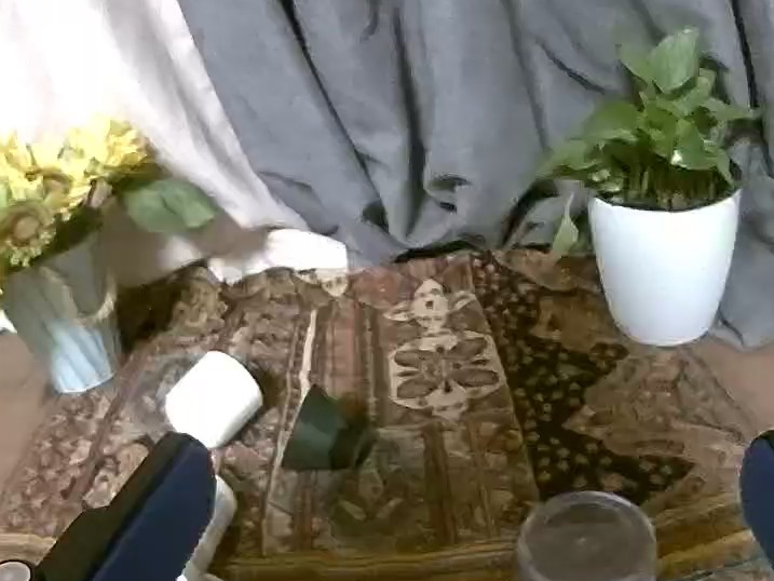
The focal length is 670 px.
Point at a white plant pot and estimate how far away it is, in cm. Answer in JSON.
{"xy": [661, 264], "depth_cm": 55.2}
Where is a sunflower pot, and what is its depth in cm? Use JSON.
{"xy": [62, 303], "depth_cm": 56.2}
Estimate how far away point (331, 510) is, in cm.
46.4
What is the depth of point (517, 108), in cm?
61.7
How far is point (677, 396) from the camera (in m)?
0.54
